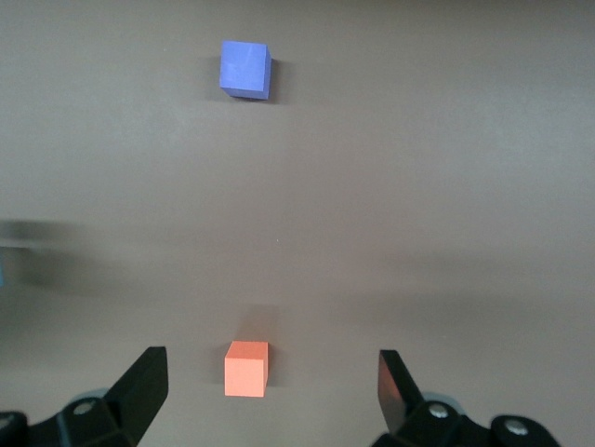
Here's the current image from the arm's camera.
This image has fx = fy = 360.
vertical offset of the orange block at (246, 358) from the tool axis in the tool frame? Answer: down 18.9 centimeters
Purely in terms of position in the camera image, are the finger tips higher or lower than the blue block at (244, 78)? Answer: lower
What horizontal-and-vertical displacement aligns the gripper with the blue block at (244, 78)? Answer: left 5.9 centimeters and up 21.7 centimeters
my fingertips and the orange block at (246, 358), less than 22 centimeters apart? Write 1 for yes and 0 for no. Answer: 0
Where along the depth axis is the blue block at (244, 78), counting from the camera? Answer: 48.0 centimeters
